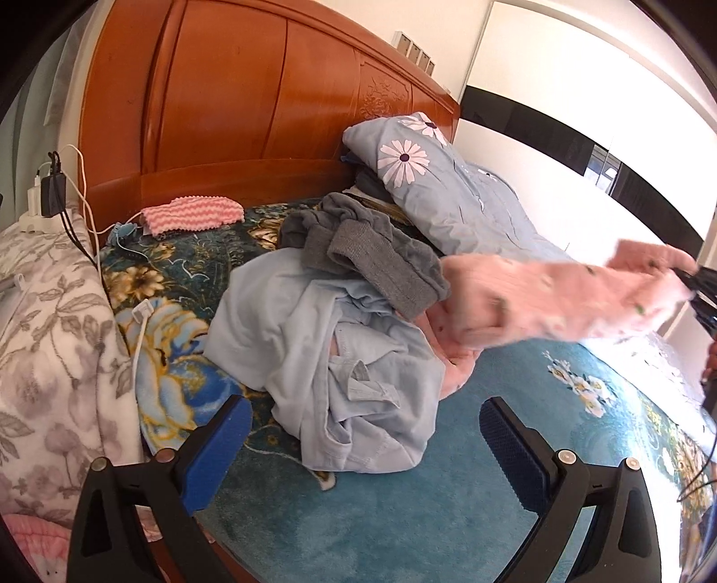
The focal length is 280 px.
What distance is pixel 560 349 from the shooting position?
473mm

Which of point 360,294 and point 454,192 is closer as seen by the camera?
point 360,294

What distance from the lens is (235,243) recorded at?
0.420m

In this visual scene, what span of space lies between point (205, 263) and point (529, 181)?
1999mm

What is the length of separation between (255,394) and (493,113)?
2.155 metres

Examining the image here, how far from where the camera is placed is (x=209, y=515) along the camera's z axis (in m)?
0.135

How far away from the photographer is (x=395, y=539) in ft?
0.521

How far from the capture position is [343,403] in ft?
0.636

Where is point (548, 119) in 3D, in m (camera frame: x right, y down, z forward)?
(1.314, -1.337, 1.221)

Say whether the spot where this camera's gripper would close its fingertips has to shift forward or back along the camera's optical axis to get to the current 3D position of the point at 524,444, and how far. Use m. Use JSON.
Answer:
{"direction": "back", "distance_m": 0.061}

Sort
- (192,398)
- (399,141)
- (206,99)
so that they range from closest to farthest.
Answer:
(192,398) → (206,99) → (399,141)

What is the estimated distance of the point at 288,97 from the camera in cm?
44.6

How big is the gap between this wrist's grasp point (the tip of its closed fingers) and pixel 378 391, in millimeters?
81

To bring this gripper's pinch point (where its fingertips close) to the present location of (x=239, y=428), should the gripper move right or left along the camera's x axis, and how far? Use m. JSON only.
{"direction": "left", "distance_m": 0.047}

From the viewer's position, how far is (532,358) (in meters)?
0.416

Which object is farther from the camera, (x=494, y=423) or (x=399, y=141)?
(x=399, y=141)

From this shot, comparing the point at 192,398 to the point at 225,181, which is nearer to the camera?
the point at 192,398

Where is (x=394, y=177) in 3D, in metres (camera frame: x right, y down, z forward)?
(0.085, -0.342, 0.642)

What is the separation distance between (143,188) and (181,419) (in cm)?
41.8

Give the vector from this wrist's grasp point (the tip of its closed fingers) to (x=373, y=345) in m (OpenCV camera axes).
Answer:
(0.010, -0.005, 0.096)

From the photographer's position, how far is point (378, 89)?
597 mm

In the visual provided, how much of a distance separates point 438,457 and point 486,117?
2.106m

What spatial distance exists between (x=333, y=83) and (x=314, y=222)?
0.543m

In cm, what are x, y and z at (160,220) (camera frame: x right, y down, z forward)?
(-32.6, -14.5, 33.7)

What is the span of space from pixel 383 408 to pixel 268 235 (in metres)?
0.397

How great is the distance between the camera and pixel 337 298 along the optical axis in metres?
0.230

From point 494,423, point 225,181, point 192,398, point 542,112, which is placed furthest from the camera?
point 542,112
